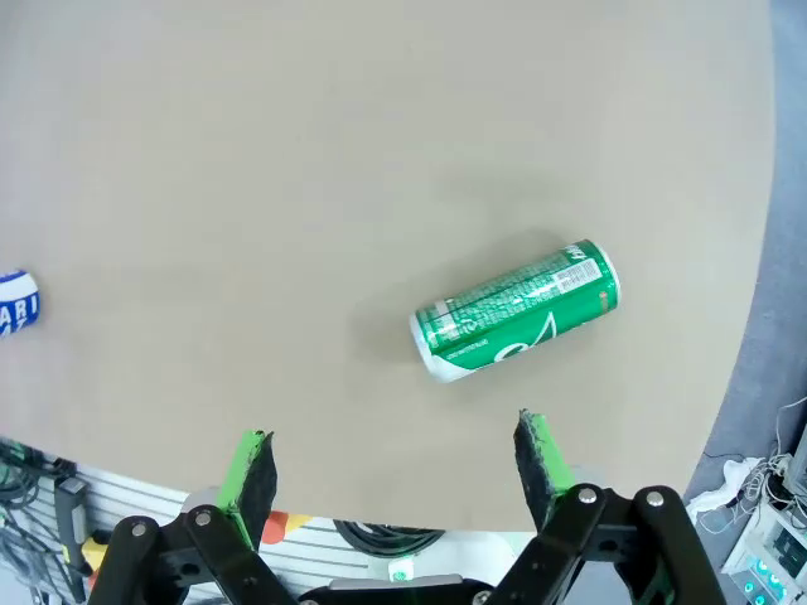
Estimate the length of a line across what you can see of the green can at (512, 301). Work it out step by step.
Physical size ≈ 5.0 cm
Edges: (501, 275), (532, 346)
Size in the image = √((532 - 501)² + (346 - 275)²) = 77 px
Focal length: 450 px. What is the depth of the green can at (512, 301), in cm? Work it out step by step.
Distance from the camera = focal length · physical size / size in the image = 450 · 5.0 / 77 = 29.2 cm
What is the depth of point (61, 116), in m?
0.274
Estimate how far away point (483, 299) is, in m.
0.281
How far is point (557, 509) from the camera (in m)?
0.096
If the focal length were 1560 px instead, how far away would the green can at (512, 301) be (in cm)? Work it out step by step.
Distance from the camera = focal length · physical size / size in the image = 1560 · 5.0 / 77 = 101.3 cm
